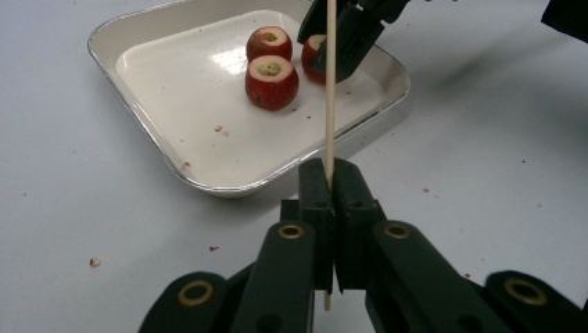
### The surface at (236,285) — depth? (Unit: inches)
2.4

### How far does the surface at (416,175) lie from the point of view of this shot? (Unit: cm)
16.3

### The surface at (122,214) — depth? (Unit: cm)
13.2

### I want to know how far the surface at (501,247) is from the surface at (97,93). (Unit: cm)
22.8

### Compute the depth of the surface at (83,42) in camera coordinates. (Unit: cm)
19.6

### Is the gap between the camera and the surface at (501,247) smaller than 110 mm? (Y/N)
N.

